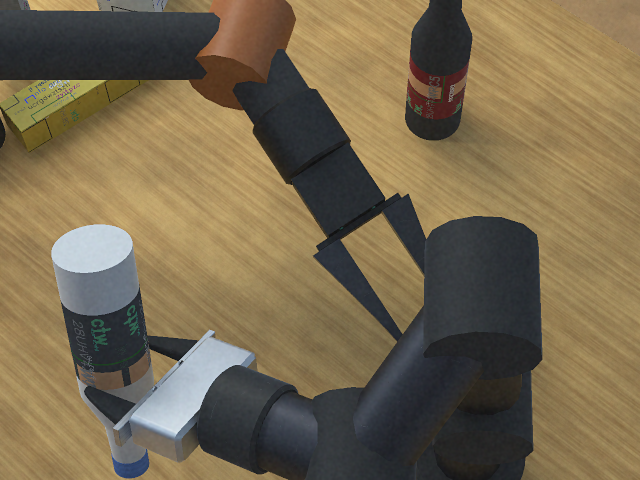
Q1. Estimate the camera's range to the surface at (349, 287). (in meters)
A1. 1.10 m, roughly.

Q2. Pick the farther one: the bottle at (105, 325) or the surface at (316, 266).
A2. the surface at (316, 266)

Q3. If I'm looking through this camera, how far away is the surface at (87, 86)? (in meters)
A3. 1.32 m from the camera.

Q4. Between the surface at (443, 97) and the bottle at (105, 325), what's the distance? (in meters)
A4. It's about 0.48 m.

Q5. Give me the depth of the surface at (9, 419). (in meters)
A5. Looks like 1.18 m.

